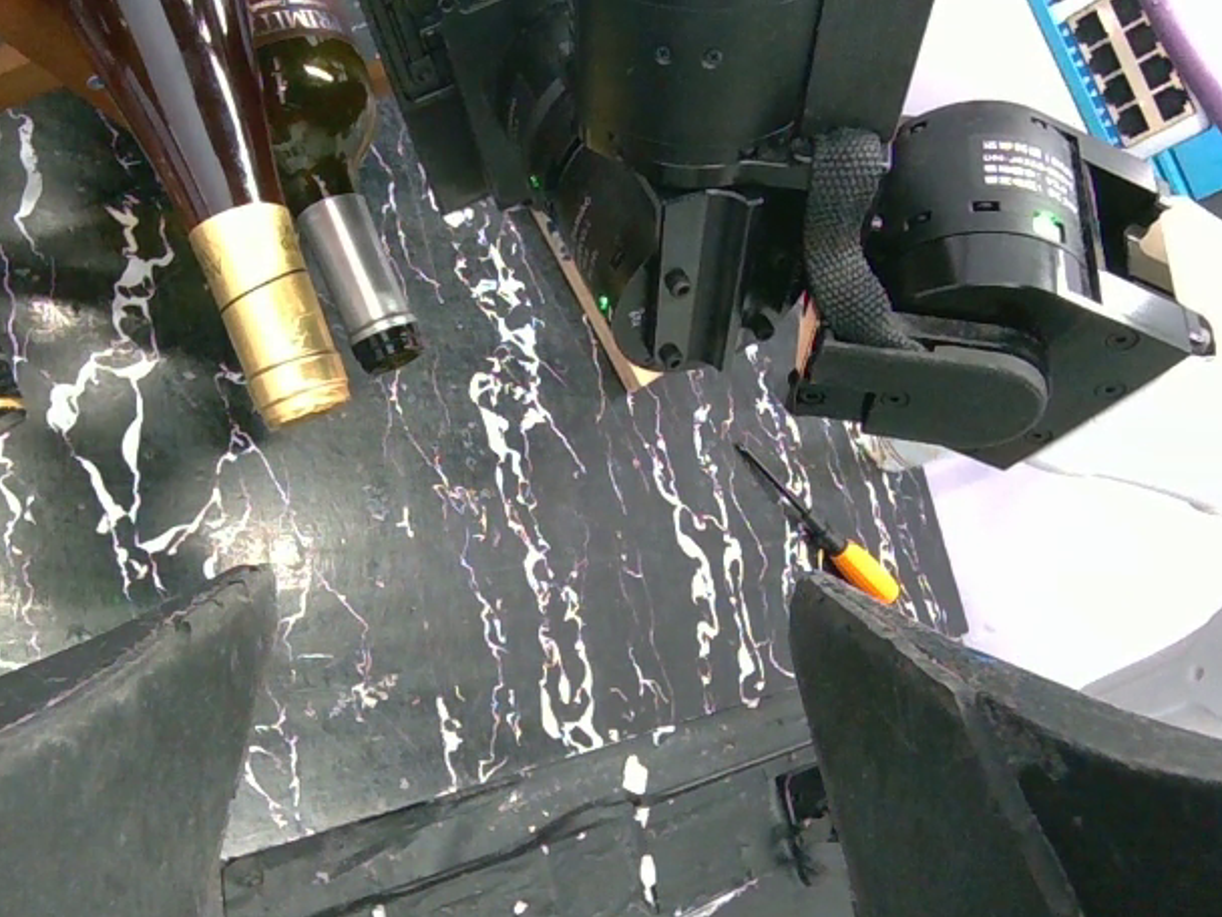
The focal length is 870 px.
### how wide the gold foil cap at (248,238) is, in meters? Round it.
0.03m

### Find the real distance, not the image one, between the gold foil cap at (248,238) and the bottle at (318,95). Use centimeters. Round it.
12cm

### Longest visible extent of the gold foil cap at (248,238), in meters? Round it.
0.06m

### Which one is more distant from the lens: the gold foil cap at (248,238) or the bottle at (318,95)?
The bottle

